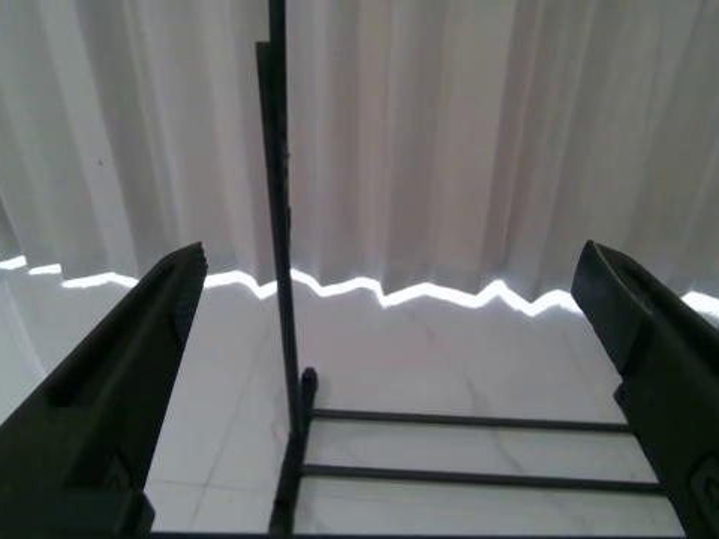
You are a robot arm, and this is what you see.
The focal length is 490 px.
what depth is pixel (51, 354) at
A: 45.3 inches
B: 27.6 inches
C: 122.3 inches
D: 74.4 inches
A
i need the depth for pixel (557, 396)
A: 43.7 inches
B: 421.6 inches
C: 198.1 inches
D: 93.1 inches
A
Depth estimate for pixel (149, 219), please.
A: 50.9 inches
B: 25.9 inches
A
Which sits further from the lens, pixel (135, 249) or pixel (258, 400)?
A: pixel (135, 249)
B: pixel (258, 400)
A
Work out how far pixel (214, 289) is from the camera's viewpoint.
A: 28.3 inches
B: 53.4 inches
C: 189.9 inches
D: 100.6 inches
B
Any idea how far pixel (214, 289) is from pixel (51, 354)?
A: 74.8 inches
B: 35.1 inches
C: 16.5 inches
C
